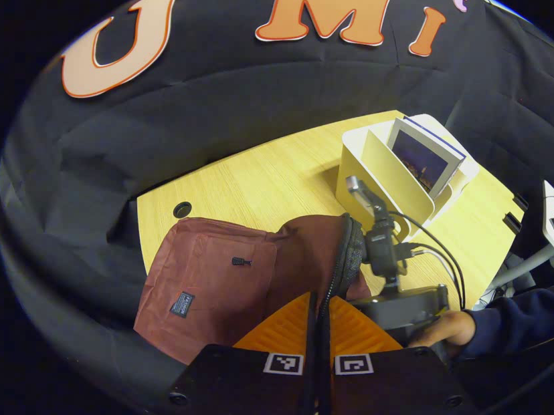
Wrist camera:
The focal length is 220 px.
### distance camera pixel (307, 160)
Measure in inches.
Roughly 25.1 in from the viewpoint.

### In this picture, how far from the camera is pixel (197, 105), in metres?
Maybe 0.439 m.

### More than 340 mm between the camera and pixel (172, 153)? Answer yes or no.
yes

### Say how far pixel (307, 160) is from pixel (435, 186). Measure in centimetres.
That's roughly 38.5 cm.

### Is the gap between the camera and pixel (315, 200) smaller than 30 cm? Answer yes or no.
no

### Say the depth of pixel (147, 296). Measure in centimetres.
Pixel (147, 296) sits about 30.2 cm away.

